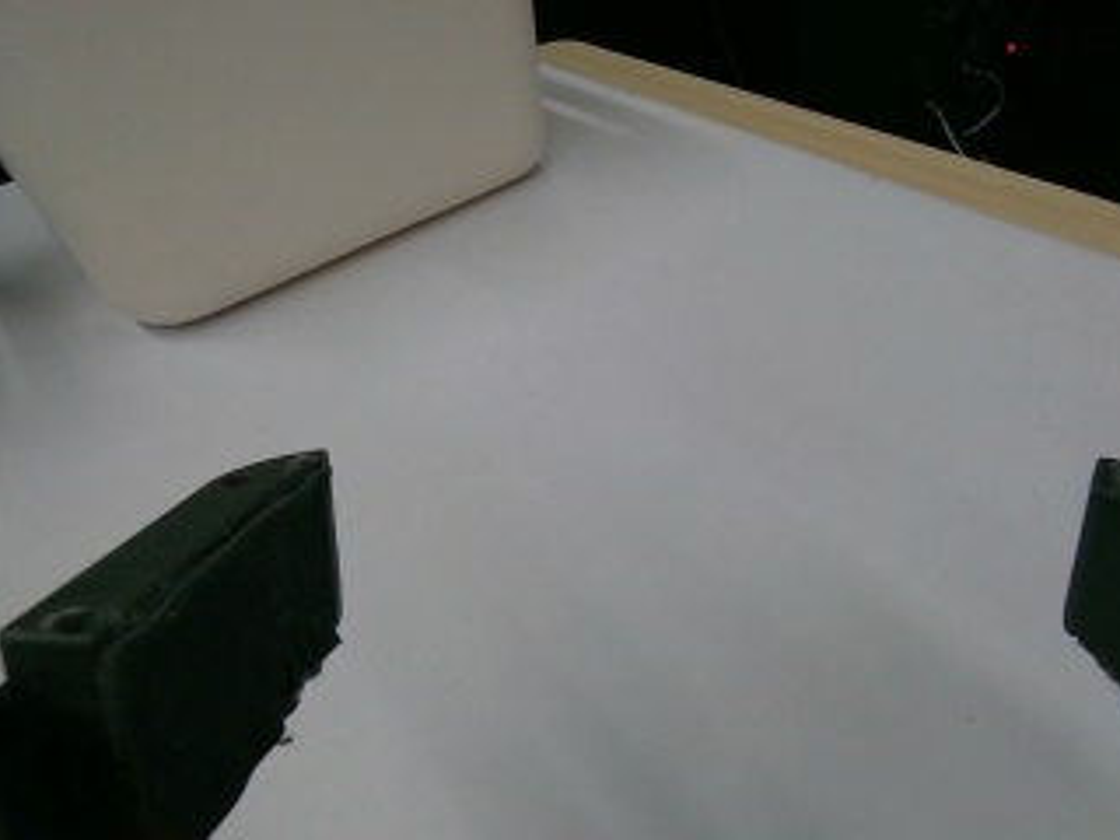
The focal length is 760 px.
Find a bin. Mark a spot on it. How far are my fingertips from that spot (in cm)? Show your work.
Where the fingertips would meet: at (685, 464), depth ≈ 11.2 cm
Bin: at (253, 141), depth ≈ 32.3 cm
Ahead = object depth - fingertip depth = 32.3 - 11.2 = 21.1 cm
Right of the fingertips ≈ -16.7 cm
Down from the fingertips ≈ -12.5 cm
Distance = √(ahead² + right² + down²) = √(21.1² + (-16.7)² + (-12.5)²) = 29.7 cm
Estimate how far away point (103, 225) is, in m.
0.305
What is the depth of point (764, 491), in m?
0.259
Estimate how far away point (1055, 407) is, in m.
0.280
